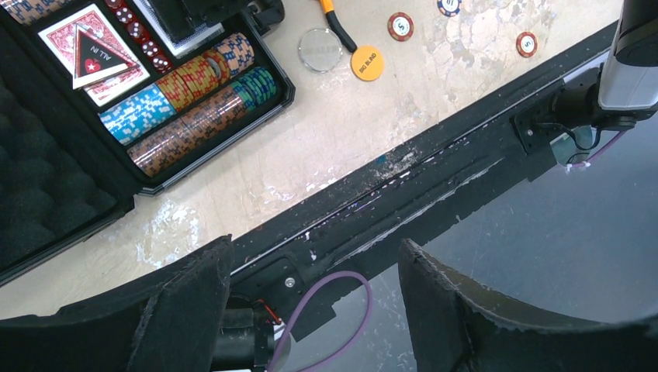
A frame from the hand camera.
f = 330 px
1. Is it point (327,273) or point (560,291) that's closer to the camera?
Point (327,273).
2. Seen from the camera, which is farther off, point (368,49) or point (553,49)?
Point (553,49).
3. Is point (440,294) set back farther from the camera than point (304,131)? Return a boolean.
False
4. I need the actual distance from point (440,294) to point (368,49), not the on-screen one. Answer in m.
0.44 metres.
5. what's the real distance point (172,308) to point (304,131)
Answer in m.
0.38 metres.
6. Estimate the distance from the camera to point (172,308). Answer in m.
0.09 metres.
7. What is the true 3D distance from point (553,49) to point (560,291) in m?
0.42 metres.
